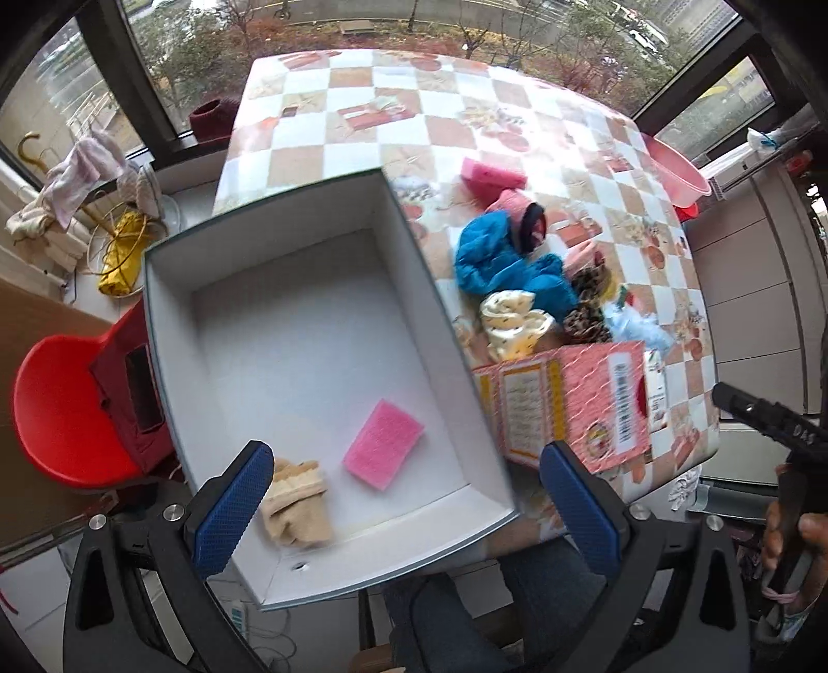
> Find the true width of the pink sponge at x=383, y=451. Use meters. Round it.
0.05 meters
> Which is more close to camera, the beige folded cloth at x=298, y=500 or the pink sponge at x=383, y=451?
the beige folded cloth
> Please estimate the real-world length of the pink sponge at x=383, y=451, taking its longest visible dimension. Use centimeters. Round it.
7 centimeters
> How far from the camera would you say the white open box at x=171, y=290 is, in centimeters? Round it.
22 centimeters
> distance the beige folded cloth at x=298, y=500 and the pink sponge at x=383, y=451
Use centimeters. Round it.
8 centimeters
